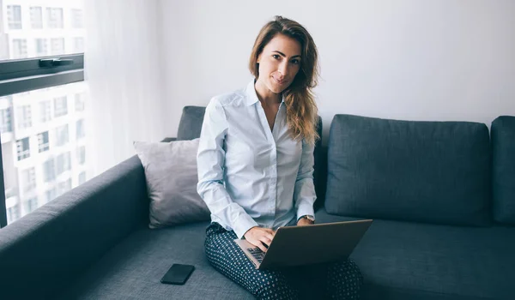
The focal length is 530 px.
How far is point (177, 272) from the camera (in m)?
1.775
